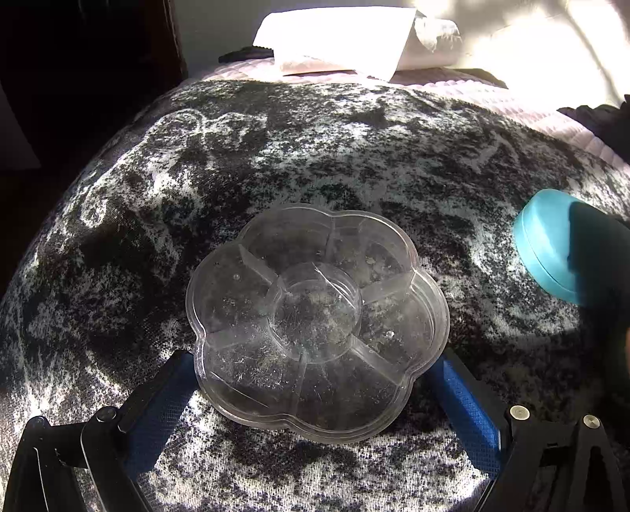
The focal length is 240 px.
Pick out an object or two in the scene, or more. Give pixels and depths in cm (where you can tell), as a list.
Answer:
- clear flower-shaped divided container [315, 323]
- black-and-white blanket [354, 158]: 15.9 cm

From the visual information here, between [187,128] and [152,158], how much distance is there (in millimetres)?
39

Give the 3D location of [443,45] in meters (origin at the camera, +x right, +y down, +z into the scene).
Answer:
(0.147, -0.248, 0.224)

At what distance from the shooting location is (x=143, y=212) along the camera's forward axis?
5.44 inches

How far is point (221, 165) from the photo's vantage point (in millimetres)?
158

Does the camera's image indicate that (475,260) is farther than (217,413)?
Yes

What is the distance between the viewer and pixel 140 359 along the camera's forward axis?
94mm

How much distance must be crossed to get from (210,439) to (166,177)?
14.8 cm

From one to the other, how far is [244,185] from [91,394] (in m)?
0.13

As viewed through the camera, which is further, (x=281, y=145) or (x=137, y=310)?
(x=281, y=145)

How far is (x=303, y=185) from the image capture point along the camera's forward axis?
0.15 m

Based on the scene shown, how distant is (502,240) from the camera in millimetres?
128

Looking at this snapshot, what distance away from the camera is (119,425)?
52mm

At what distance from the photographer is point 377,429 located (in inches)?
3.01

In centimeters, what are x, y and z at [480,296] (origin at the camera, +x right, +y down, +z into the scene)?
(7.6, 1.5, 11.2)

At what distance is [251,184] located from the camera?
0.15 metres

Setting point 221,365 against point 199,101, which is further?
point 199,101

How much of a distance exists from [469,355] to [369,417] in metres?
0.05
